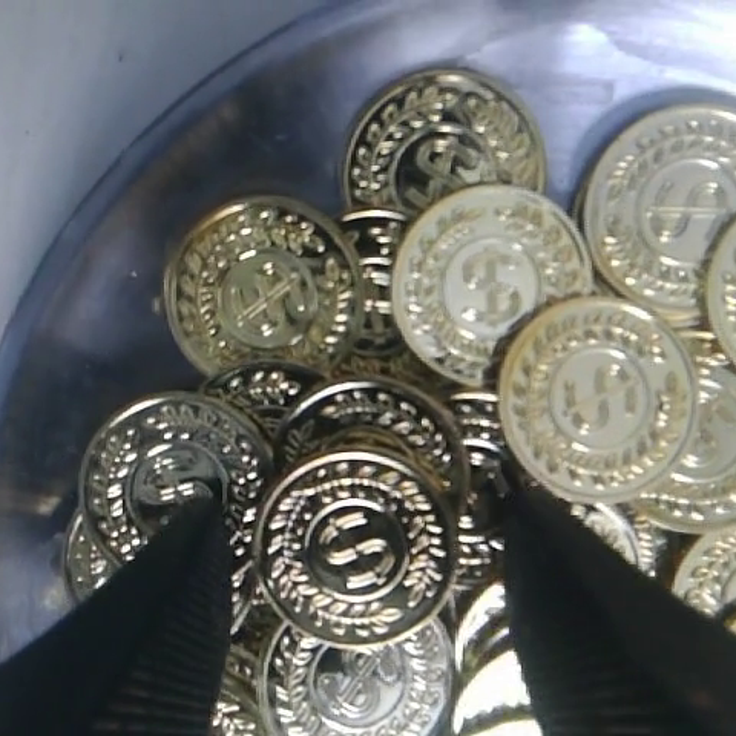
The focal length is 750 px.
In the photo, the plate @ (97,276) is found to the left of the gripper.
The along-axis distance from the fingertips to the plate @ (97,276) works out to 24 mm.
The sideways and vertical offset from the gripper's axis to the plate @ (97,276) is 45 mm left and 39 mm up.
